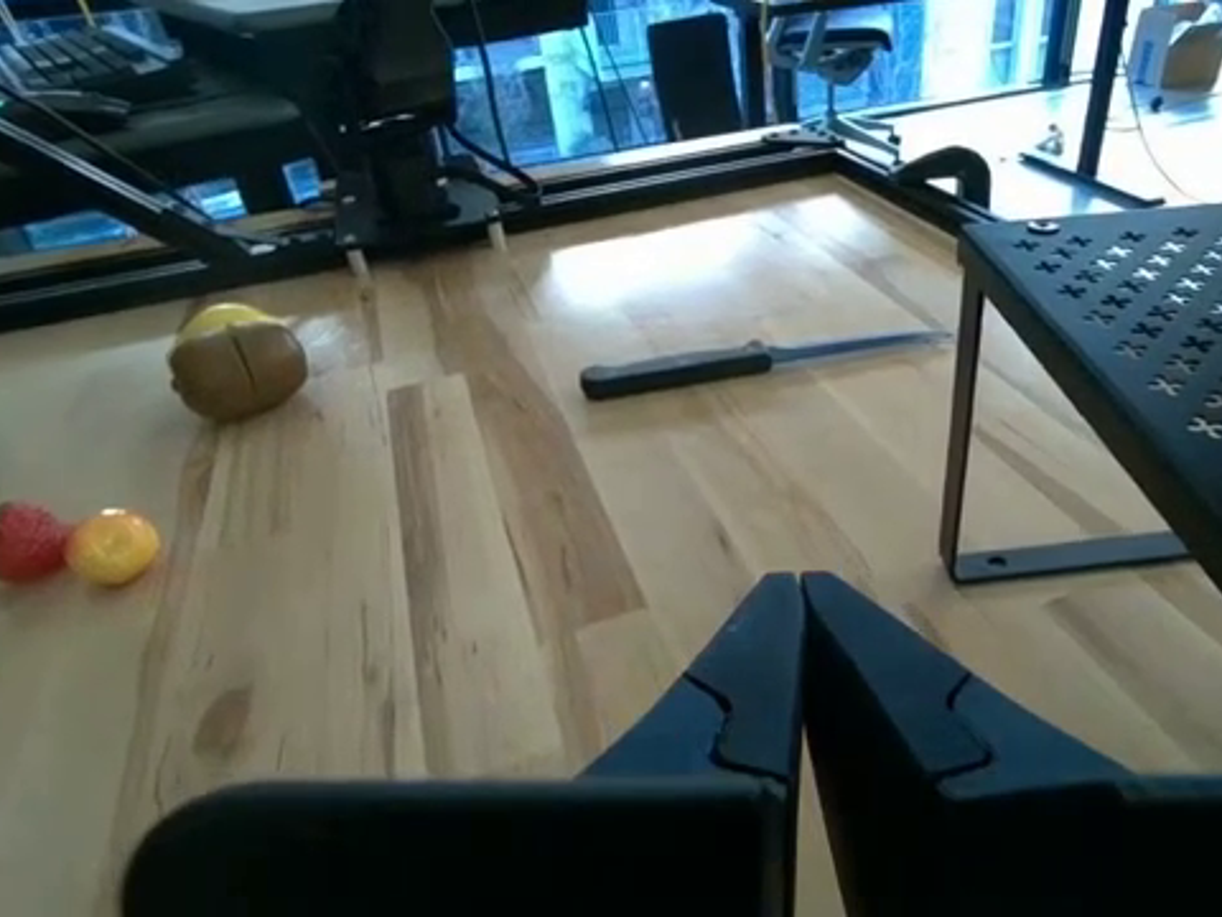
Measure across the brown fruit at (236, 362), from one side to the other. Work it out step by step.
Physical size ≈ 4.8 cm
Opposite edges: (225, 328), (253, 412)
Size in the image = √((253 - 225)² + (412 - 328)²) = 89 px
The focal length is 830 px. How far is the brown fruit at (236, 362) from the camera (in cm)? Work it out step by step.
Distance = focal length × physical size / size in the image = 830 × 4.8 / 89 = 44.8 cm
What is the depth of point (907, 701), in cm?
6.9
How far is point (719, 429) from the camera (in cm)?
42.3
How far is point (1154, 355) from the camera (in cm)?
18.2
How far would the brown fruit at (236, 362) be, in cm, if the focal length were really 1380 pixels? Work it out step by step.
Distance = focal length × physical size / size in the image = 1380 × 4.8 / 89 = 74.4 cm
